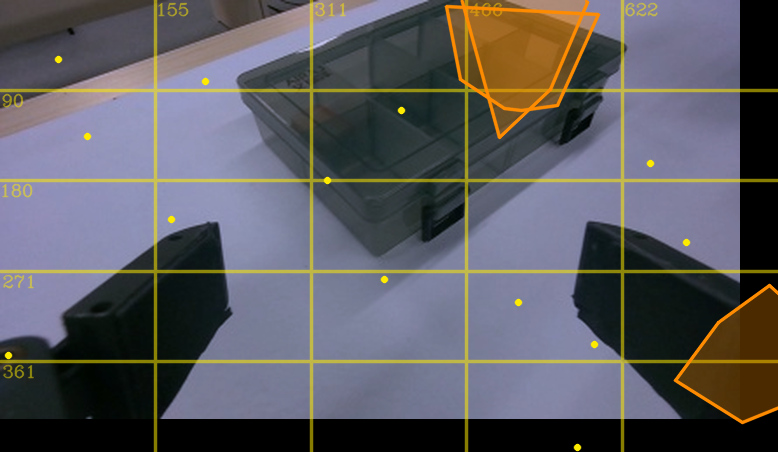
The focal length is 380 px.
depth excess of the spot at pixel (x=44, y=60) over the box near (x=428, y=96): 1554mm.
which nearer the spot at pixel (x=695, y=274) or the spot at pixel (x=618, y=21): The spot at pixel (x=695, y=274).
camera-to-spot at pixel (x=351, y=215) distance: 186mm.
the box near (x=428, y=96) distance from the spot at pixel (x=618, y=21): 259mm.
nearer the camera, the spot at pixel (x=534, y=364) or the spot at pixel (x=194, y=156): The spot at pixel (x=534, y=364).
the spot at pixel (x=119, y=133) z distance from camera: 270mm.
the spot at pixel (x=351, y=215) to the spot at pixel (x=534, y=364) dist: 102mm.
